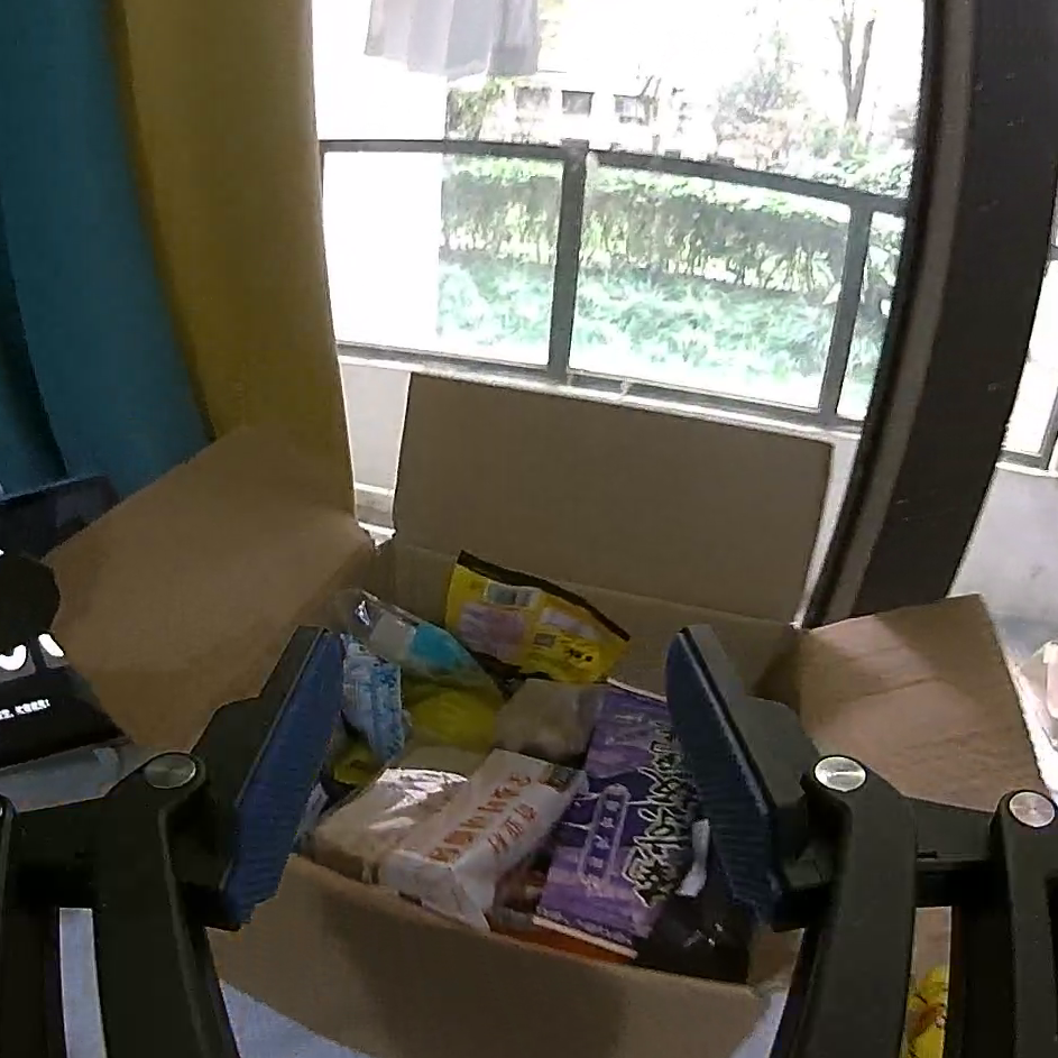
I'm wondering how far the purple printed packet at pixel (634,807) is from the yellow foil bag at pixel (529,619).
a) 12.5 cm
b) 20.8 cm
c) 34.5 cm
a) 12.5 cm
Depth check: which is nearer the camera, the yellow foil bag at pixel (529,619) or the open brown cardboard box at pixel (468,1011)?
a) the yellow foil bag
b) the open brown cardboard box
b) the open brown cardboard box
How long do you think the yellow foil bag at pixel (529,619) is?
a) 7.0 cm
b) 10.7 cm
b) 10.7 cm
